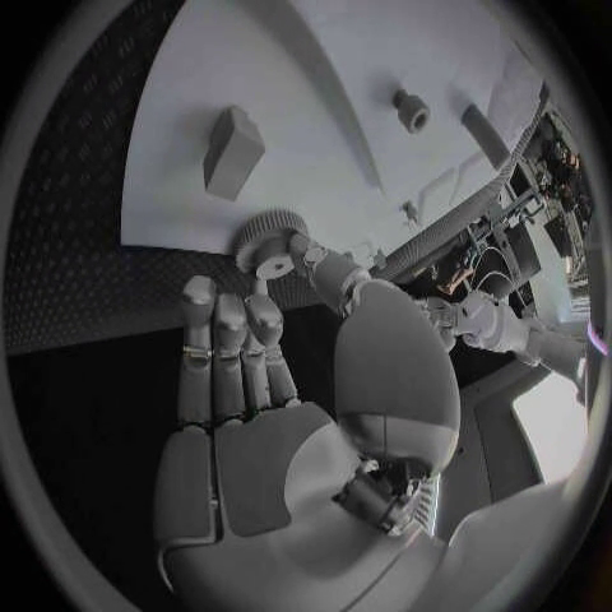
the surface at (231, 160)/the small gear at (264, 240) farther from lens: The small gear at (264, 240).
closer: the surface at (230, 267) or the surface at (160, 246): The surface at (160, 246).
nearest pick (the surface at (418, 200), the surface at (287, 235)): The surface at (287, 235).
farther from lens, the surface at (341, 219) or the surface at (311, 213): The surface at (341, 219).
